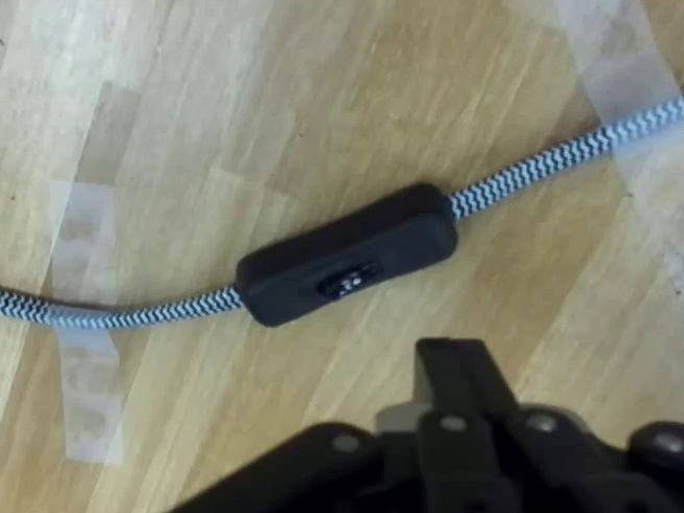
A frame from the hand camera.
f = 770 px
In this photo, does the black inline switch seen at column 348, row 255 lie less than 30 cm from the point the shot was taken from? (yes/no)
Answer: Yes
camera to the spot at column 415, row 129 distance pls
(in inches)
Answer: About 7.8 in.
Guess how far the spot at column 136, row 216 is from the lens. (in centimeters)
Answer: The camera is 20.7 cm from the spot at column 136, row 216.
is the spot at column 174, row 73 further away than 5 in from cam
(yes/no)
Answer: Yes
